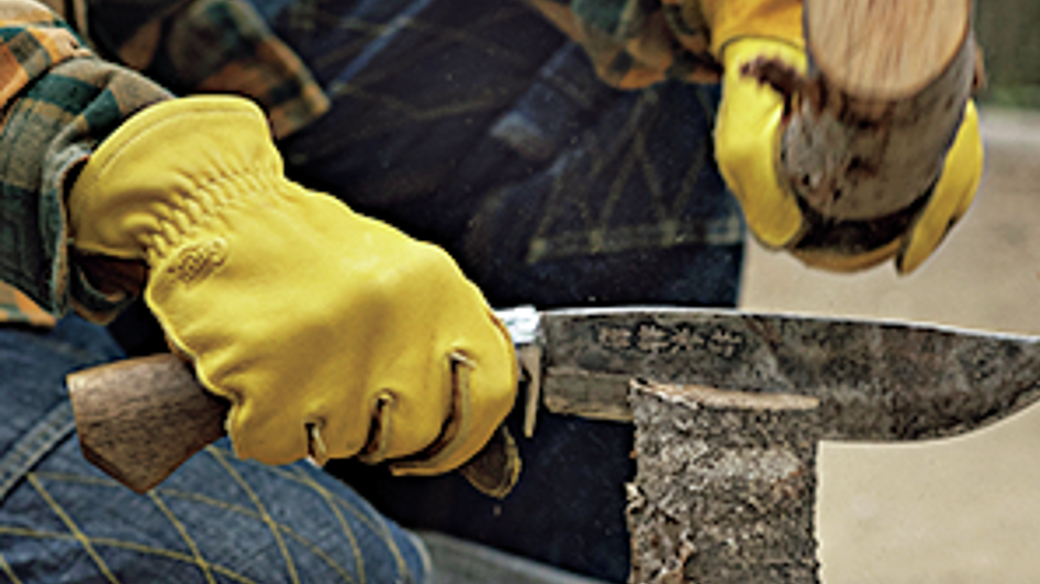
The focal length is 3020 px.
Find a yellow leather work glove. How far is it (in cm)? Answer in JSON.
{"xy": [295, 295], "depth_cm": 103.0}
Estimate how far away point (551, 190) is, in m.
1.46
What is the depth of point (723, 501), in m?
1.05
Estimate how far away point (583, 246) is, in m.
1.45
